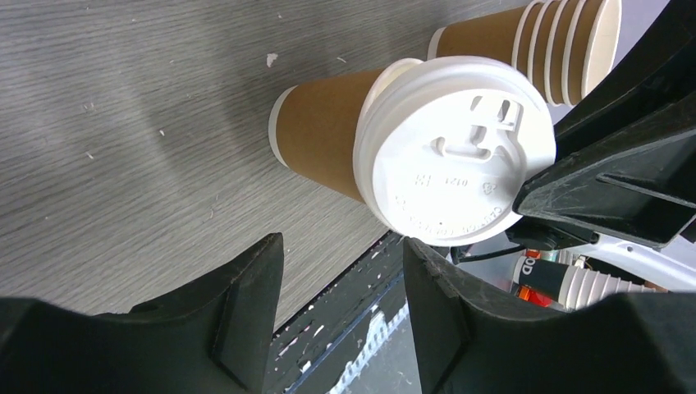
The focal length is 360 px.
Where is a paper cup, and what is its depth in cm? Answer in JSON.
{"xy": [482, 36], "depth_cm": 31.0}
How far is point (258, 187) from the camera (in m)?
0.24
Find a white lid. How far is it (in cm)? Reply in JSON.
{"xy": [455, 141], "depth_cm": 14.2}
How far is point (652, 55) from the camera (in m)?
0.16
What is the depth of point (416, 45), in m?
0.34
